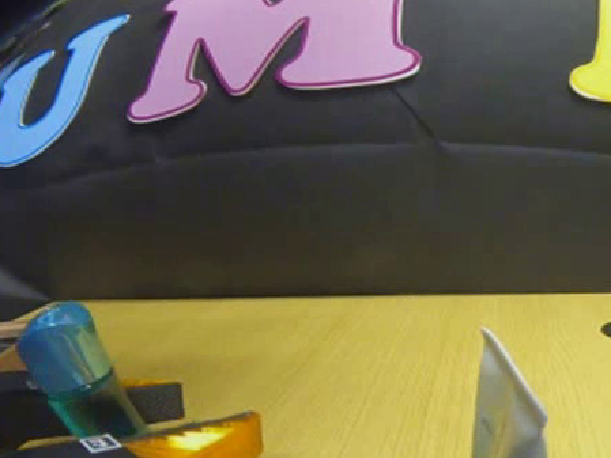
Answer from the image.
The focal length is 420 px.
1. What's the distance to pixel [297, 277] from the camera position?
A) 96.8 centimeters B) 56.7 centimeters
B) 56.7 centimeters
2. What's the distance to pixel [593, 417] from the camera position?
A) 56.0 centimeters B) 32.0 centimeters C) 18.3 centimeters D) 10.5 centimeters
C) 18.3 centimeters
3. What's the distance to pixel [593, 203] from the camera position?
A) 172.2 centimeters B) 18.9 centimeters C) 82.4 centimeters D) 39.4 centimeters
D) 39.4 centimeters
